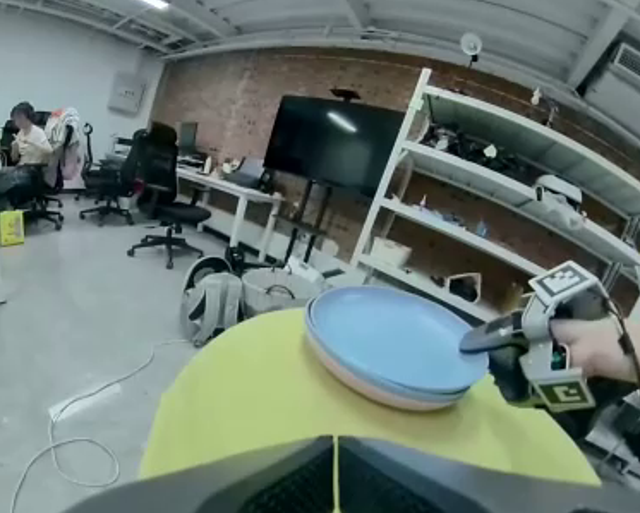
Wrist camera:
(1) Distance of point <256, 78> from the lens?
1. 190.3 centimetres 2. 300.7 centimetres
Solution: 2
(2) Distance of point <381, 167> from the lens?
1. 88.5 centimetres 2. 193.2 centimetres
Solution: 2
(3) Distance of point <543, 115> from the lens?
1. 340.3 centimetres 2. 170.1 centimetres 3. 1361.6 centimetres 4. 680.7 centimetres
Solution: 2
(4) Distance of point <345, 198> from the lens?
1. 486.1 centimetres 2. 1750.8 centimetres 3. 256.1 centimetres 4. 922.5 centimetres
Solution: 3
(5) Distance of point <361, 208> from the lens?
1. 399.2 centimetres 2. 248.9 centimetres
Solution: 2
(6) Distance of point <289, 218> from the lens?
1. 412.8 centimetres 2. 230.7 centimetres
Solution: 2
